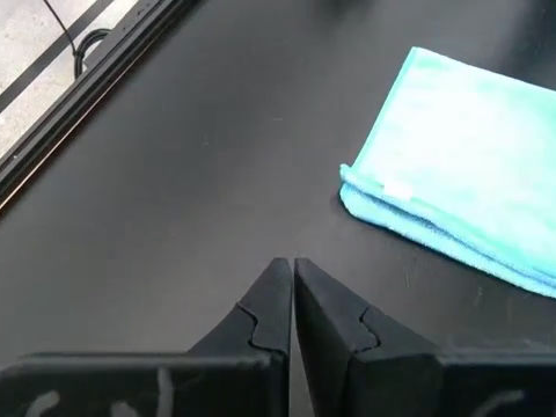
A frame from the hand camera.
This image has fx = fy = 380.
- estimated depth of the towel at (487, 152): 34.0 cm
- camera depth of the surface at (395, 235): 31.8 cm
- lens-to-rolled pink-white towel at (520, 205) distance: no rolled pink-white towel in view
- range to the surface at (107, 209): 34.1 cm
